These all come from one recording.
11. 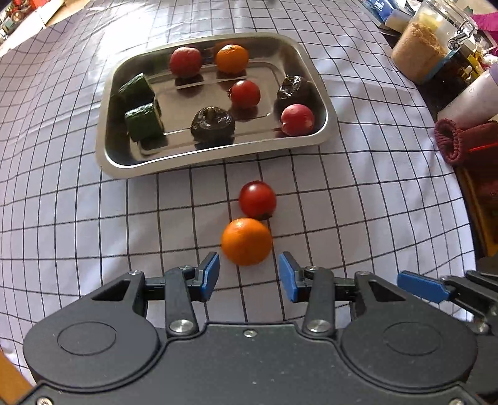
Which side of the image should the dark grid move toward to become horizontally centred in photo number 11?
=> left
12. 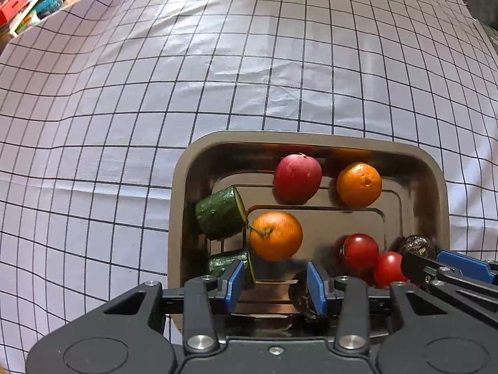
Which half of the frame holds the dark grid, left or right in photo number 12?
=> left
